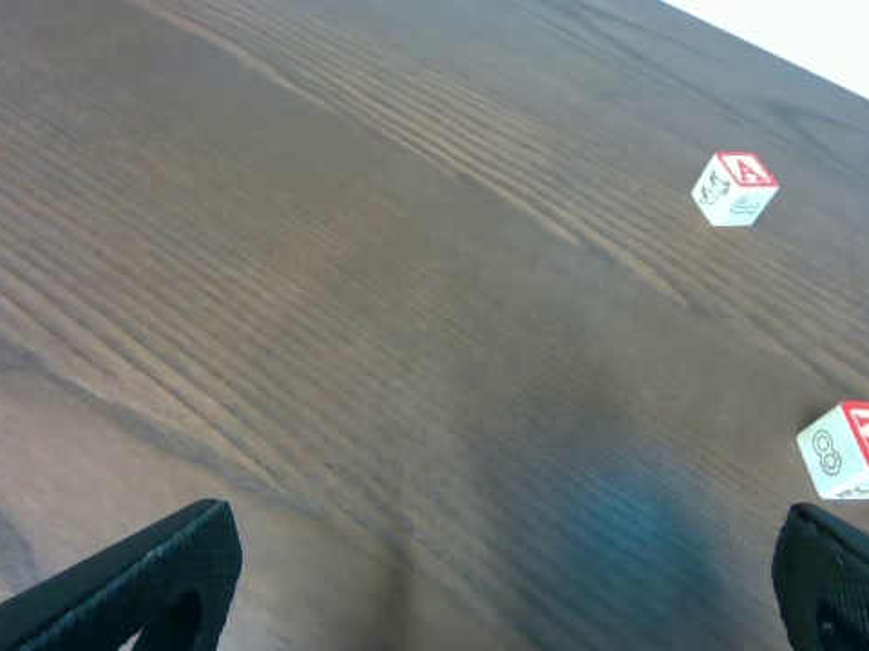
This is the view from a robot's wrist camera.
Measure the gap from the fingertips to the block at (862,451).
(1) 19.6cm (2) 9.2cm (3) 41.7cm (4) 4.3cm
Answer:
1
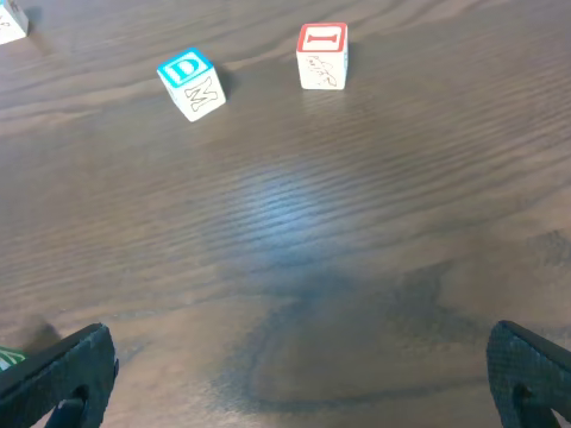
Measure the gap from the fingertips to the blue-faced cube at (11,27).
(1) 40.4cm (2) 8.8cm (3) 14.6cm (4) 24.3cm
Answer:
1
